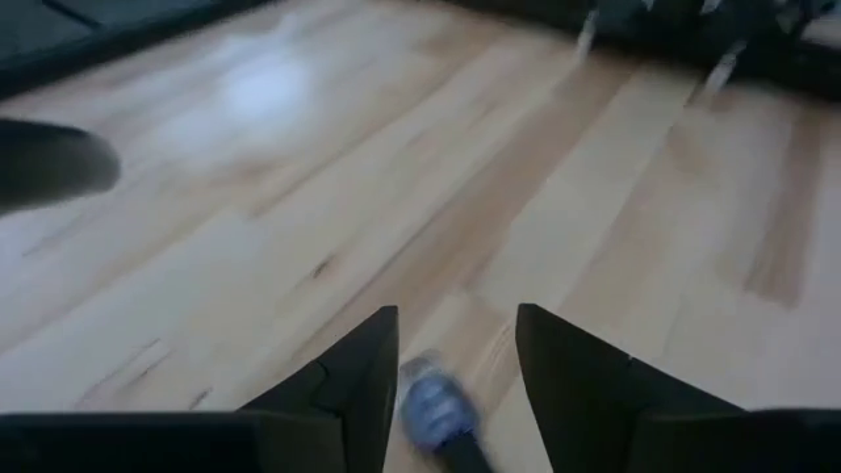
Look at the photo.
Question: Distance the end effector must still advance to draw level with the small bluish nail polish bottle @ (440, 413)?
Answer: 0.9 in

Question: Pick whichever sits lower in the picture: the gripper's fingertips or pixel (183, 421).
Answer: pixel (183, 421)

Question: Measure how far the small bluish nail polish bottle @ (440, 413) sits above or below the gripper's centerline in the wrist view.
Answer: 2.0 in down

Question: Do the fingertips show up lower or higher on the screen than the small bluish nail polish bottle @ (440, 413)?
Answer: higher

